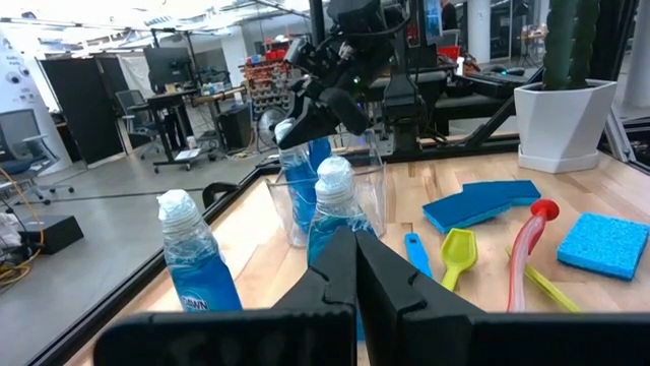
If the photo were rotated 360 degrees, which side would the blue brush seen at [450, 215] end up on, right or left? right
Sweeping the gripper from the image's left edge toward its right edge, which object does it meet first, the blue brush seen at [450, 215] or the blue sponge seen at [603, 244]? the blue brush
